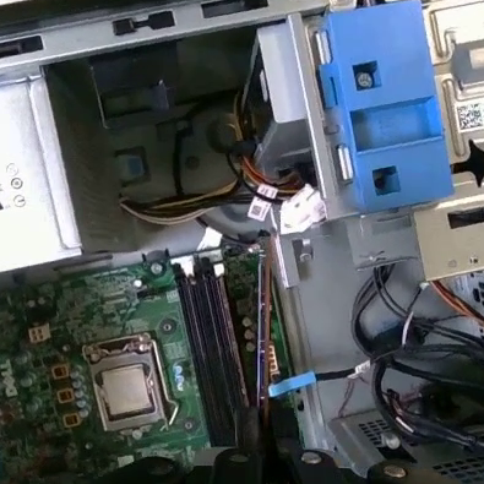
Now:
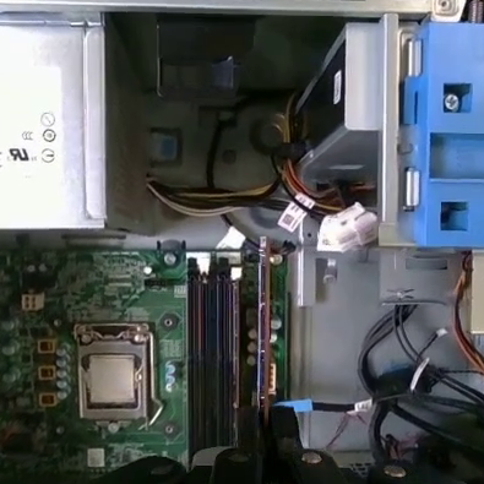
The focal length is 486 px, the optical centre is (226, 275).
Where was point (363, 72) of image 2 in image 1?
[281, 69]
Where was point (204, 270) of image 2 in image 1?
[189, 272]
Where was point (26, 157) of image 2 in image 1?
[0, 206]
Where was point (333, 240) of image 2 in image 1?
[292, 223]
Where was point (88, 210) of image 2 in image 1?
[64, 241]
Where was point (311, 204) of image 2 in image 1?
[274, 191]
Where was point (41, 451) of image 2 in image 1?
[75, 469]
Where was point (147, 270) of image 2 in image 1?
[138, 283]
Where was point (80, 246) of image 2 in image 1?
[72, 274]
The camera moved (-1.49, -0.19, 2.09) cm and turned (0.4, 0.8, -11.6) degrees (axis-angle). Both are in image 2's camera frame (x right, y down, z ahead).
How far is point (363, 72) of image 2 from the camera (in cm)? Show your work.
In image 1: (281, 69)
Lens distortion: small
Without the rotation = (281, 69) rotated by (-0.4, -0.8, 11.6) degrees = (314, 88)
Disparity in x = 314 - 363 = -49 px
Pixels from centre = 314 - 226 = 88 px
Depth = (focal length * move right - pixels from centre * move ahead) / disparity = (486 * (-1.49) - 88 * 2.09) / (-49) = (-724.14 - 183.92) / (-49) = -908.06 / (-49) = 18.5 cm
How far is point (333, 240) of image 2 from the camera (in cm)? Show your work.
In image 1: (292, 223)
Lens distortion: small
Without the rotation = (292, 223) rotated by (-0.4, -0.8, 11.6) degrees = (294, 240)
Disparity in x = 294 - 333 = -39 px
Pixels from centre = 294 - 226 = 68 px
Depth = (focal length * move right - pixels from centre * move ahead) / disparity = (486 * (-1.49) - 68 * 2.09) / (-39) = (-724.14 - 142.12) / (-39) = -866.26 / (-39) = 22.2 cm
